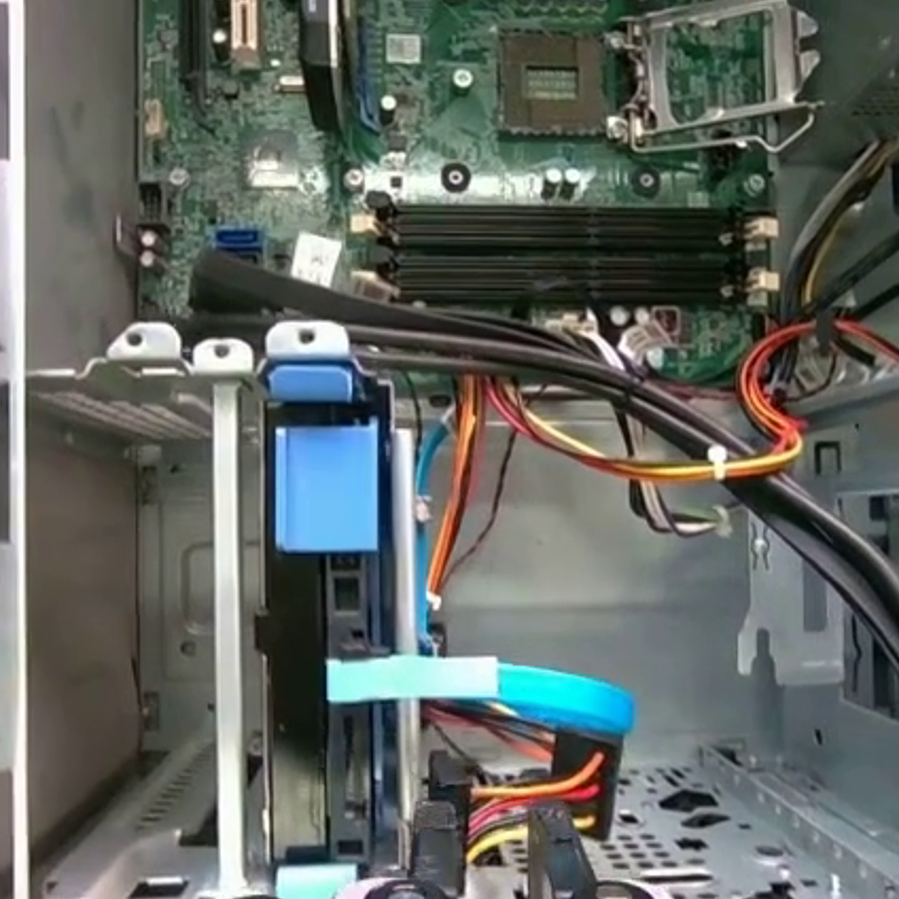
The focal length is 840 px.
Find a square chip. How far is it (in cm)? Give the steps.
Position in the image: (552, 73)
Opposite edges: (501, 83), (603, 83)
Span in pixels = 603 − 501 = 102 px
Real span ≈ 4.0 cm
Depth = focal length × real span / span in pixels = 840 × 4.0 / 102 = 32.9 cm
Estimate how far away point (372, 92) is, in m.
0.319
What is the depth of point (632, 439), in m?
0.275
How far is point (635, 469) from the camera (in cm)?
24.4
